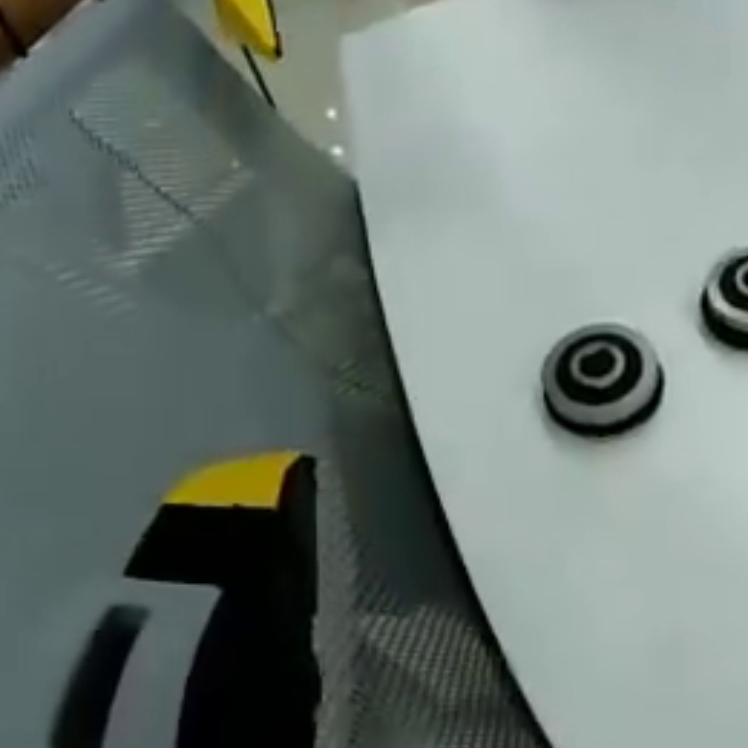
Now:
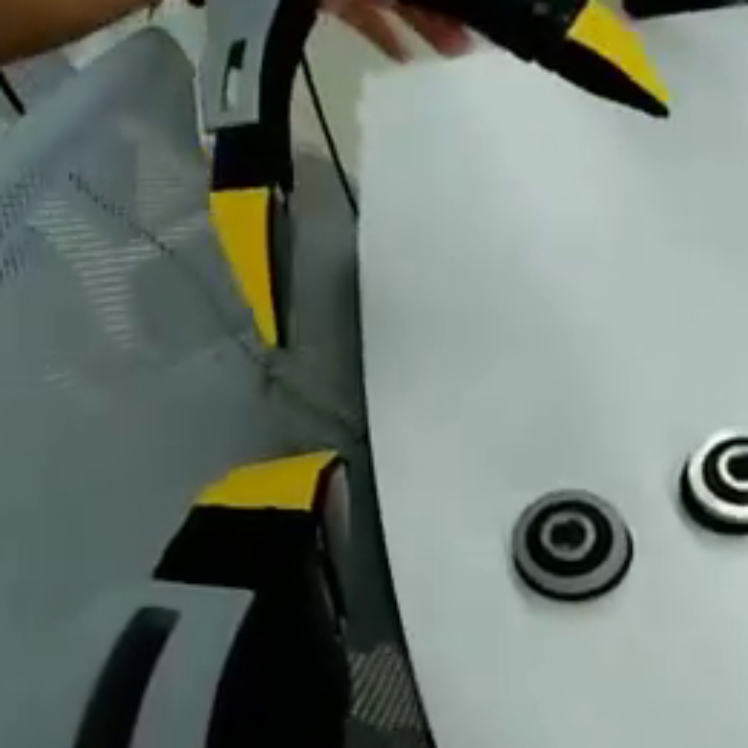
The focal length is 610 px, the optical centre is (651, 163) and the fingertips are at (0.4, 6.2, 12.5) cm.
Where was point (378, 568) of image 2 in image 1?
[404, 436]
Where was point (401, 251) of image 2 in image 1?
[393, 152]
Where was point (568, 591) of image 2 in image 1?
[600, 422]
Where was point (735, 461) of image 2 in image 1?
out of view
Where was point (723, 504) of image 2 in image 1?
[744, 315]
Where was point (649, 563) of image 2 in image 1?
[678, 387]
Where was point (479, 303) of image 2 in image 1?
[477, 187]
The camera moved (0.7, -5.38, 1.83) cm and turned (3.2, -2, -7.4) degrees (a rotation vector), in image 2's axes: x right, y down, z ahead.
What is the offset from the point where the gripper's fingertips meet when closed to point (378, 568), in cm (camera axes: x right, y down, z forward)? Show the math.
In image 1: (404, 436)
Lens distortion: too large to triangulate
Estimated depth ~ 19.3 cm
Right of the camera ~ -11.3 cm
Down from the camera ~ 16.7 cm
Offset = (right, down, depth) - fingertips = (-11.3, 16.7, 19.3) - (0.4, 6.2, 12.5) = (-11.7, 10.5, 6.8) cm
Would the fingertips close on that exact spot? no
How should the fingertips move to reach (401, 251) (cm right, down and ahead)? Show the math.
In image 1: (393, 152)
Lens distortion: too large to triangulate
Estimated depth ~ 34.4 cm
Right of the camera ~ -15.1 cm
Down from the camera ~ 5.3 cm
Offset = (right, down, depth) - fingertips = (-15.1, 5.3, 34.4) - (0.4, 6.2, 12.5) = (-15.5, -0.9, 21.9) cm
Would the fingertips close on that exact spot? no
